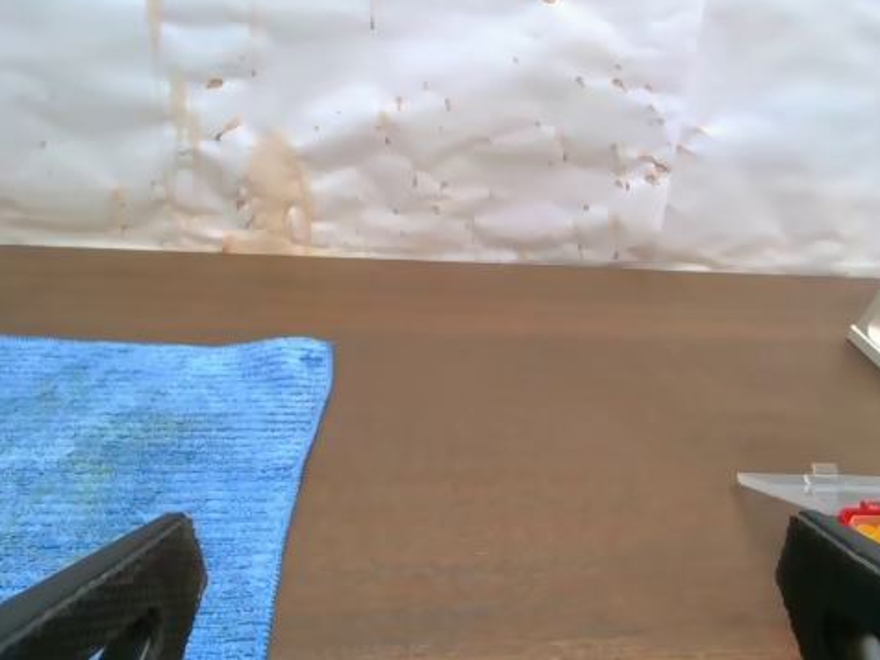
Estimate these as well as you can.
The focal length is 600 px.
1. Forward gap along the tool axis between gripper tips and the blue cloth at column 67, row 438?
19 cm
2. Side offset from my fingertips to the blue cloth?
Left by 24 cm
